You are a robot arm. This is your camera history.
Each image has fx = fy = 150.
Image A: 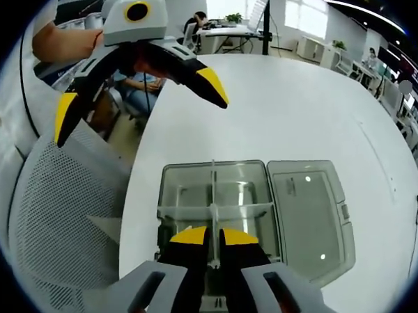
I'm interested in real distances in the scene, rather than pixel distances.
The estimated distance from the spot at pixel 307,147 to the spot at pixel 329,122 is 13 centimeters.
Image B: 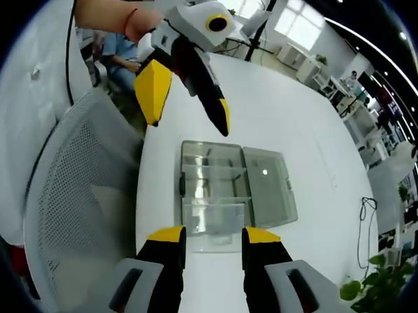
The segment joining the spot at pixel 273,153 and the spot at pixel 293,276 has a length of 30 centimeters.
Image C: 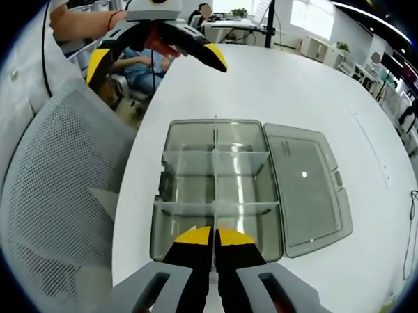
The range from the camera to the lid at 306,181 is 15 centimeters.
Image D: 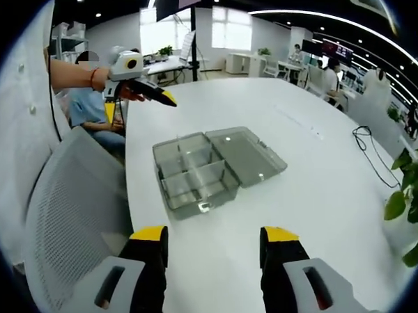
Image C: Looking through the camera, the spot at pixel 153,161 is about 20 centimeters away.
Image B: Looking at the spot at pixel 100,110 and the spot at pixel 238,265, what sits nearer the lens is the spot at pixel 100,110.
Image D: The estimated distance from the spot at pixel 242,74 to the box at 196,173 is 498 centimeters.
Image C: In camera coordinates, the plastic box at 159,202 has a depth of 12 centimeters.
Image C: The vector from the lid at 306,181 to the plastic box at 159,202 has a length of 17 centimeters.
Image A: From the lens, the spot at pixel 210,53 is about 194 centimeters away.
